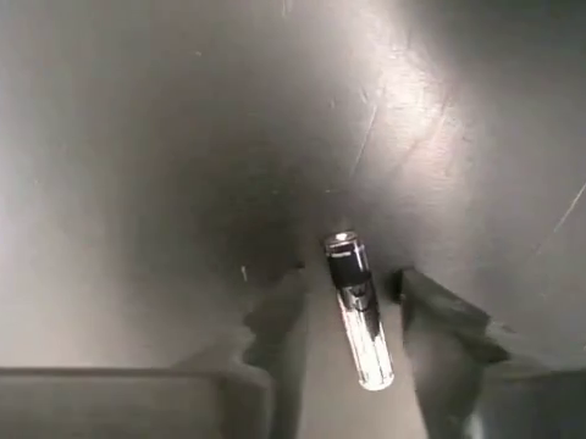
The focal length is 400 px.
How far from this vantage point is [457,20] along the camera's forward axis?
0.287 ft

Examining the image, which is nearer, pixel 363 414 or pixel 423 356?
pixel 423 356

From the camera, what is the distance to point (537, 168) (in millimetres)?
94

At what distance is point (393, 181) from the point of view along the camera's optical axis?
95mm

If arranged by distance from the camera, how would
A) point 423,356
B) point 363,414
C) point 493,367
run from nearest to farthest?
1. point 493,367
2. point 423,356
3. point 363,414

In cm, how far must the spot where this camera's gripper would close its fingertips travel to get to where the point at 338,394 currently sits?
2.9

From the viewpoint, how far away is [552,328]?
0.104m

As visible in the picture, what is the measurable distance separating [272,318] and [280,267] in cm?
2.6

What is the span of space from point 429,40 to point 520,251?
5.7 centimetres

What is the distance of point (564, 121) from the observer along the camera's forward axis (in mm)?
92

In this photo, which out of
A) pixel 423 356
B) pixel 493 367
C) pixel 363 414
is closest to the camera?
pixel 493 367

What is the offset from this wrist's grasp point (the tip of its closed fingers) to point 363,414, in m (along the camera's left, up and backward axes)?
(-0.004, -0.035, -0.002)

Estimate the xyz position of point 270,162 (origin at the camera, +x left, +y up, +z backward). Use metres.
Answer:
(0.005, 0.013, -0.095)

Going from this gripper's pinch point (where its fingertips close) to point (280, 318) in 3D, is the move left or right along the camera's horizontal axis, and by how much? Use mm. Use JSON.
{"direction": "left", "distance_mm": 18}

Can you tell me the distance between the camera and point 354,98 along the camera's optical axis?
0.300 feet

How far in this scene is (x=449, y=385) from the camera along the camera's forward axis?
7.3 centimetres

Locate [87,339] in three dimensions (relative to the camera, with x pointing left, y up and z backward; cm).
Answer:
(5.4, -3.1, -10.5)

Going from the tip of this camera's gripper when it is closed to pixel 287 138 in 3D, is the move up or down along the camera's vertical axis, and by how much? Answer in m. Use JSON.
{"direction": "up", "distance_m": 0.039}

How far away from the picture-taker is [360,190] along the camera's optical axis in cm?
9.6

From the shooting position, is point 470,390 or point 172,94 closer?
point 470,390

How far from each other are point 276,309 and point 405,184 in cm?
4.3

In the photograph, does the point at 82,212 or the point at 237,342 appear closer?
the point at 237,342

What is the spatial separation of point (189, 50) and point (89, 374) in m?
0.074

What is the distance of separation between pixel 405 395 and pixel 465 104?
7.9 centimetres

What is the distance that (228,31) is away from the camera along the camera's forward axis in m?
0.089

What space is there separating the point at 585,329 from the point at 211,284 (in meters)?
0.102

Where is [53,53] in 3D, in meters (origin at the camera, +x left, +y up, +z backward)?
(0.053, 0.037, -0.090)
